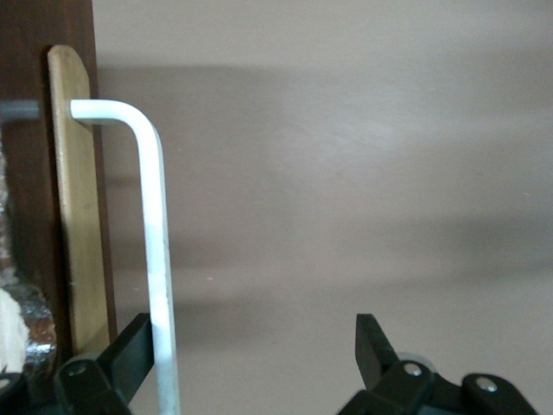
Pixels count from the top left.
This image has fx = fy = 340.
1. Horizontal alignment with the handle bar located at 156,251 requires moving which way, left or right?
The handle bar located at 156,251? left.
